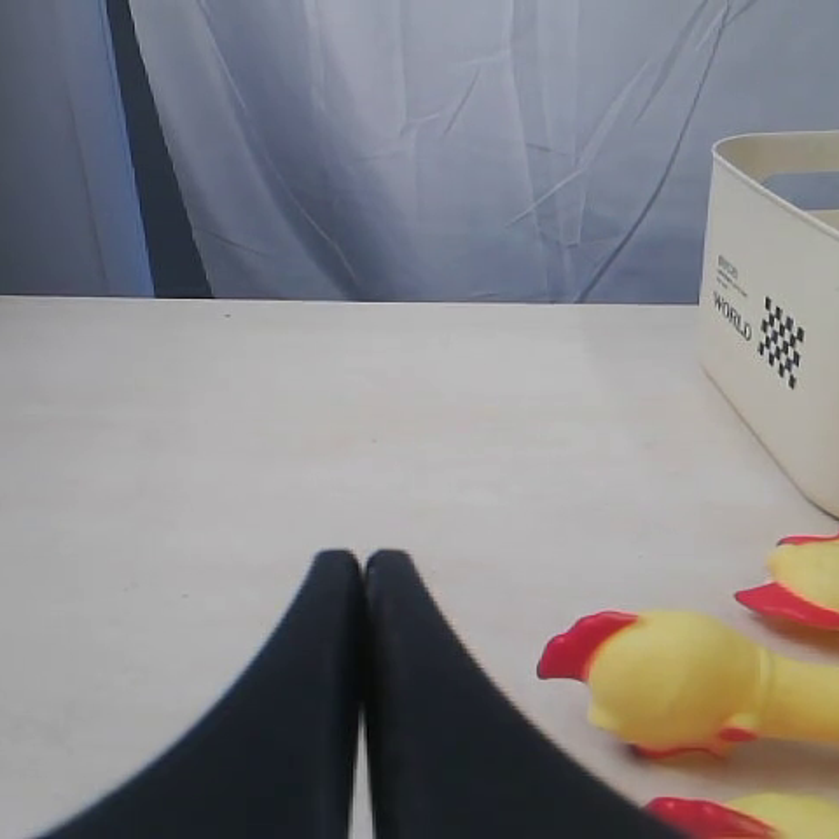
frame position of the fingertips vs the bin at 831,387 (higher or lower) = lower
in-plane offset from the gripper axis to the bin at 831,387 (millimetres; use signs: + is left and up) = -222, -75
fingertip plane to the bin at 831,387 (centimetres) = 28.2
